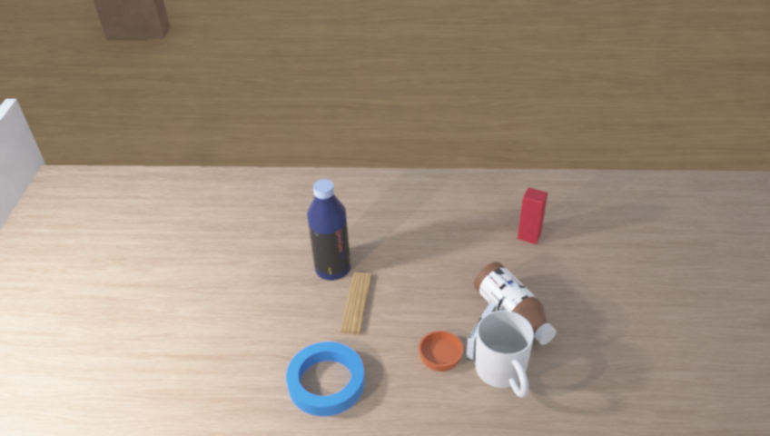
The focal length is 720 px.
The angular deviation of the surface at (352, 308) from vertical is 90 deg.
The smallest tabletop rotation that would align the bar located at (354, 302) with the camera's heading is 9 deg.
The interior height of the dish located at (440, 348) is 1.2 centimeters.
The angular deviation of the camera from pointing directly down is 47 deg.
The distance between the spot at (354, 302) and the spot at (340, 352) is 11.0 centimeters.
